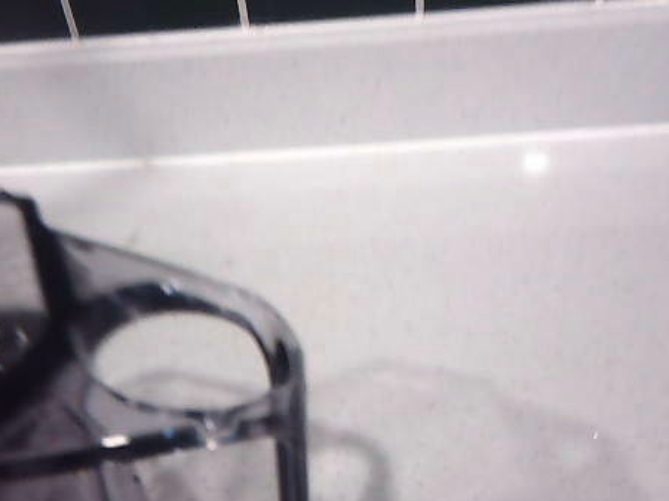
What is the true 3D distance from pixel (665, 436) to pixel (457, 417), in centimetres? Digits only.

5.5

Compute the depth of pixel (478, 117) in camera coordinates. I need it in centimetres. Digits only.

31.2

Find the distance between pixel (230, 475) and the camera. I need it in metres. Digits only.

0.181

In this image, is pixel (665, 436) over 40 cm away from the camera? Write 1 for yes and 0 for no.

0

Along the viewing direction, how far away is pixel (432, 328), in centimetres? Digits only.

22.1

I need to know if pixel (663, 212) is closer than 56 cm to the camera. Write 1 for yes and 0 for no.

1

